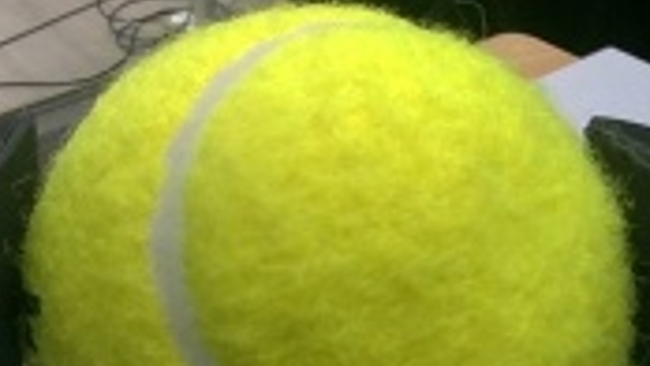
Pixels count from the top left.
relative depth point <113, 54> wrt point <543, 267> ... 207.7 cm.
viewer distance to point <84, 39> ... 222.3 cm.
point <50, 304> z-depth ... 8.6 cm.
point <117, 229> distance from viewpoint ... 8.0 cm.
nearer to lens (point <270, 218> / point <558, 57>) ... Point <270, 218>.
range point <543, 267> to point <270, 218> ... 2.8 cm.
point-to-point distance point <113, 54>–point <558, 57> ... 162.5 cm.
